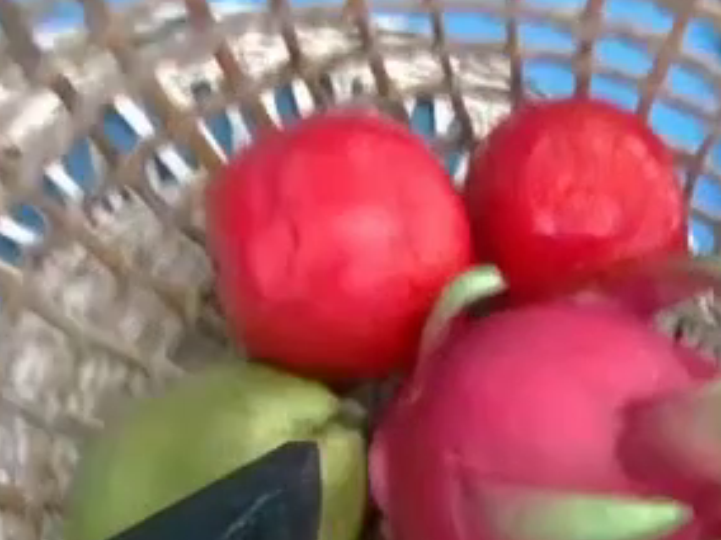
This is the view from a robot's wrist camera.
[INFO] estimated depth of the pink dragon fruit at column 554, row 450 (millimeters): 191
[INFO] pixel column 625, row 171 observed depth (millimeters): 256
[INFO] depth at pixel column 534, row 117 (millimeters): 269
